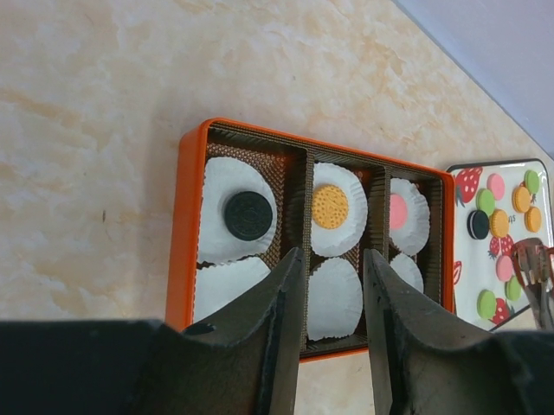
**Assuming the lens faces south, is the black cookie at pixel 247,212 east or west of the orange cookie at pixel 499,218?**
East.

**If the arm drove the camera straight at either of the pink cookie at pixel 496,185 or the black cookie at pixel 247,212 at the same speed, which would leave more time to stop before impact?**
The pink cookie.

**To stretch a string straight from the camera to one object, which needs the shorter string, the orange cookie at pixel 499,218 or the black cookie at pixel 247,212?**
The black cookie.

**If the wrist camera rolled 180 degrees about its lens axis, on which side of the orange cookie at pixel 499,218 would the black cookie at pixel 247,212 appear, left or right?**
Right.

